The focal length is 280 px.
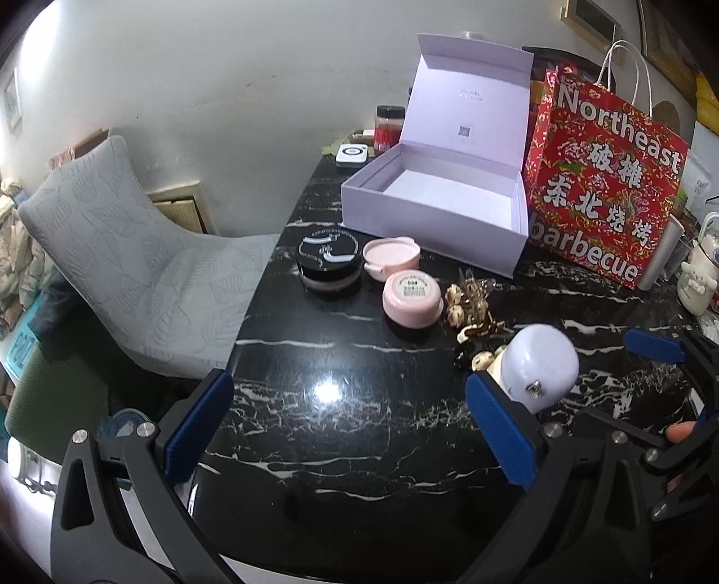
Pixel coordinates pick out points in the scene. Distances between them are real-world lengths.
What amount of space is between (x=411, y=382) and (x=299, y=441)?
0.316 feet

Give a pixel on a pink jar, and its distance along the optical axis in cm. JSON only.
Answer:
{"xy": [412, 299], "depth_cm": 22.0}

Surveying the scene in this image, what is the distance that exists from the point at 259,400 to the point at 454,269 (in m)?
0.236

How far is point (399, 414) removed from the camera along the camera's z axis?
0.186 meters

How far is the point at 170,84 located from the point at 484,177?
86.1 centimetres

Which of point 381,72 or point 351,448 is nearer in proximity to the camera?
point 351,448

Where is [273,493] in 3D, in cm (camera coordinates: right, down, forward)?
(-5.3, 14.1, 14.5)

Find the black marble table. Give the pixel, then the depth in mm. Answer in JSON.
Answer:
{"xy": [315, 440], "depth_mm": 175}

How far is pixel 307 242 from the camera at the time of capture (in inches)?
11.03

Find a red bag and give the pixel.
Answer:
(602, 180)

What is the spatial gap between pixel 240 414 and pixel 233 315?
1.545 ft

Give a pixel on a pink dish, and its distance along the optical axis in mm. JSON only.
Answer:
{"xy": [391, 256], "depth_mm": 277}

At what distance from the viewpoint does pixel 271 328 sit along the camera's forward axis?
0.808 ft

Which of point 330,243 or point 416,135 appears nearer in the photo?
point 330,243

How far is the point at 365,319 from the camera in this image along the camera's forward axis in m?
0.250

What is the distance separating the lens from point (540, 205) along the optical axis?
0.286 m

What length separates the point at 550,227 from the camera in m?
0.292

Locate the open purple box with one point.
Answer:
(432, 202)

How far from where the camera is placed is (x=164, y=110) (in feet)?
1.841

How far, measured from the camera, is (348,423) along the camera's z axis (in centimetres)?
18.4

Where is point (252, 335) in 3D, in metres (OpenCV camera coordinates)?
(-0.091, 0.043, 0.241)

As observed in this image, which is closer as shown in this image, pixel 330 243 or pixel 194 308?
pixel 330 243

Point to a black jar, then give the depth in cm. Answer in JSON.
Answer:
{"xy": [330, 261], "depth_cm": 25.9}
